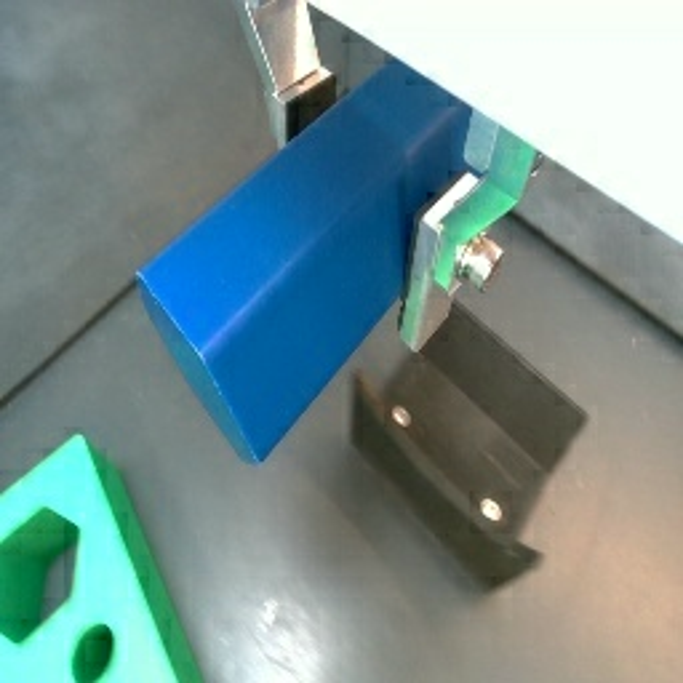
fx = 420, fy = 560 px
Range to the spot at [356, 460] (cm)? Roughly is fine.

30 cm

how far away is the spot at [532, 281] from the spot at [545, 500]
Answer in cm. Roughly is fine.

15 cm

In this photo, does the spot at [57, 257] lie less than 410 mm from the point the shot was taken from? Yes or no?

yes

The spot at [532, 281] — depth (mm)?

365 mm

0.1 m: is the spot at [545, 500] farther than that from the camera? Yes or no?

yes

